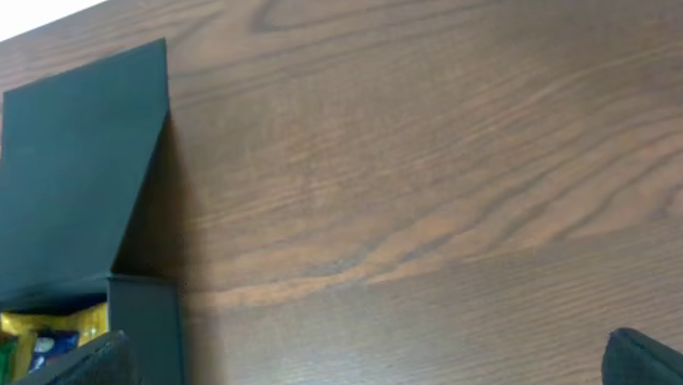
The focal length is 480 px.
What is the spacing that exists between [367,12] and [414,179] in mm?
160

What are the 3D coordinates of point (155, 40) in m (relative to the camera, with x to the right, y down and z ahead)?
(-0.187, -0.152, 0.490)

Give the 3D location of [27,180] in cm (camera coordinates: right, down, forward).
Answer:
(-29.4, -1.1, 46.1)

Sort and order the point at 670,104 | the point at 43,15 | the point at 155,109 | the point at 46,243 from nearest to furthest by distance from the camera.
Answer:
the point at 670,104, the point at 46,243, the point at 155,109, the point at 43,15

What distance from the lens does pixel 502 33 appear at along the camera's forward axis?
0.385 metres

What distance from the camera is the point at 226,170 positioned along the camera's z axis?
16.97 inches

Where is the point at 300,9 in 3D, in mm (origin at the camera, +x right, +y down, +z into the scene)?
(-37, -169, 448)

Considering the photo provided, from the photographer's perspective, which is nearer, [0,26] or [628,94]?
[628,94]

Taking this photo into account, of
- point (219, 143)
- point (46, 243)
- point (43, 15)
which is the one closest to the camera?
point (46, 243)

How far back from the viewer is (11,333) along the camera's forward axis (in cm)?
39.8

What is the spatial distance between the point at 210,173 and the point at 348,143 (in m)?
0.129

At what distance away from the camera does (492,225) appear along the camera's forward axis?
354 mm

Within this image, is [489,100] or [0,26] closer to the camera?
[489,100]

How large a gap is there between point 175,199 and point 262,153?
0.296 feet

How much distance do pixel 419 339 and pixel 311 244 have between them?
112 millimetres

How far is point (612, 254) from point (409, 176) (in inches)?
6.14

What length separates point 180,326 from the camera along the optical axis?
409 millimetres

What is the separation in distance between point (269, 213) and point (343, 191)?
0.219 ft

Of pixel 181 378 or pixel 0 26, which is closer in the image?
pixel 181 378

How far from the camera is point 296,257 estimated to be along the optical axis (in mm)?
394

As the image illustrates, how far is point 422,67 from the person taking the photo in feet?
1.309

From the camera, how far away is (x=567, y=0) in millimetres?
374

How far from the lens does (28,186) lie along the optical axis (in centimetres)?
45.5
